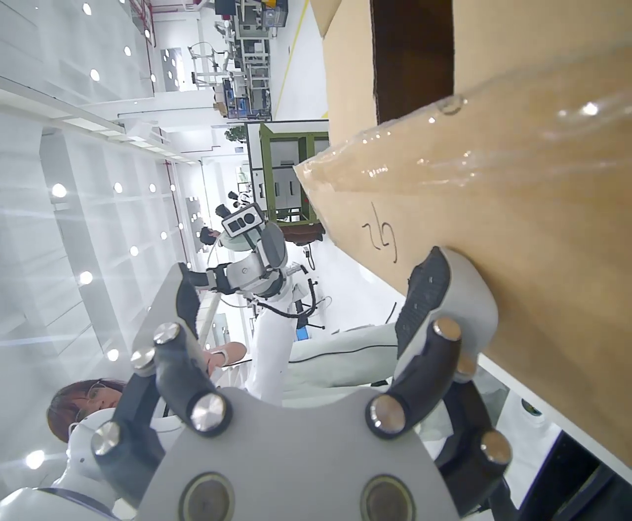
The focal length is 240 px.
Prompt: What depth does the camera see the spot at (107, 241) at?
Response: 470 cm

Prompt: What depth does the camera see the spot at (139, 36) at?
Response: 553 cm

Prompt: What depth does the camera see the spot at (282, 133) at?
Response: 167 cm

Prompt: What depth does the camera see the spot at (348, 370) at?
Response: 77 cm

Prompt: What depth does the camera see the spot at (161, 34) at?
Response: 548 cm

